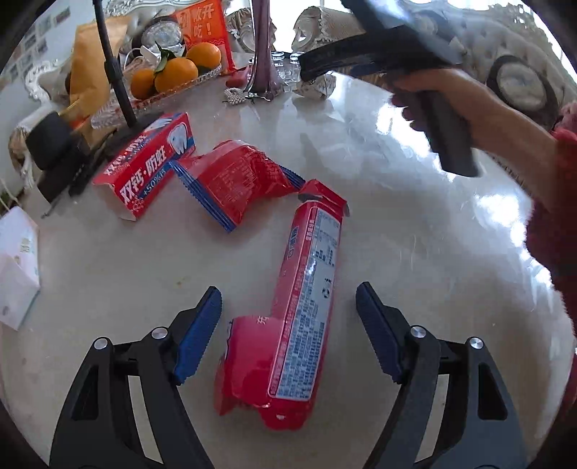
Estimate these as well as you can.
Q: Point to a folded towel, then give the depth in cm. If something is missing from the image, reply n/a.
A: n/a
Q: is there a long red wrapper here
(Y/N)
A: Y.
